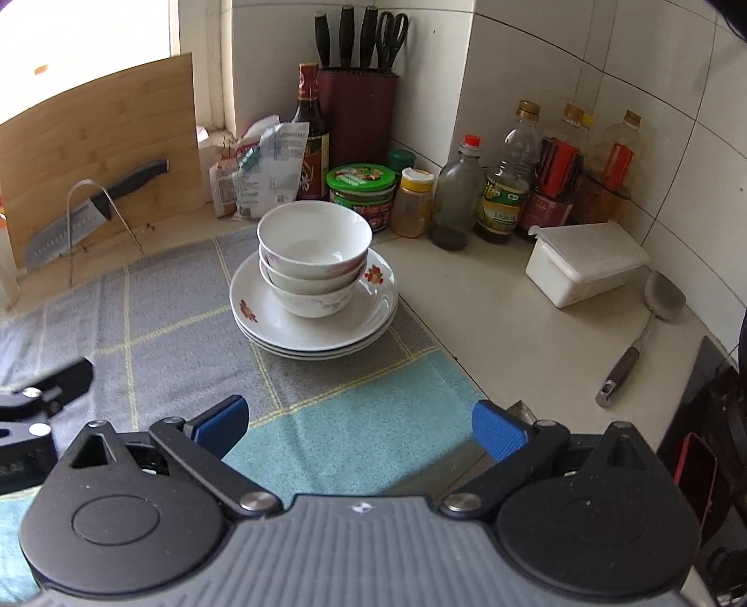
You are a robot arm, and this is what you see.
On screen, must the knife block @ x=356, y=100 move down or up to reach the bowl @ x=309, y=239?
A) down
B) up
A) down
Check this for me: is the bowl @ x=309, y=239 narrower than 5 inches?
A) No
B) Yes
B) Yes
